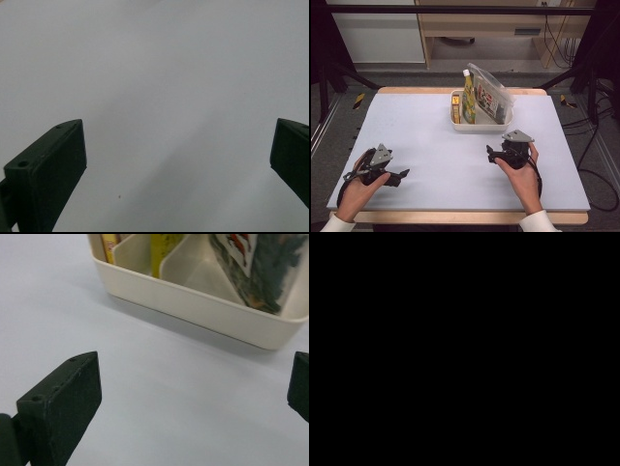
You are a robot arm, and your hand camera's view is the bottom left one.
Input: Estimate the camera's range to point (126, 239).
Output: 22.9 centimetres
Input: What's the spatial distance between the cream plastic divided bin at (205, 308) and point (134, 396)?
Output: 10.1 centimetres
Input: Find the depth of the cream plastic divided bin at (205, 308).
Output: 20.4 centimetres
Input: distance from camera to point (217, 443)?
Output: 16.4 centimetres
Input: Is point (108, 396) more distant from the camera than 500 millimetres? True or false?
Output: False
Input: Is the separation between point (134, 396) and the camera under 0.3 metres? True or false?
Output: True
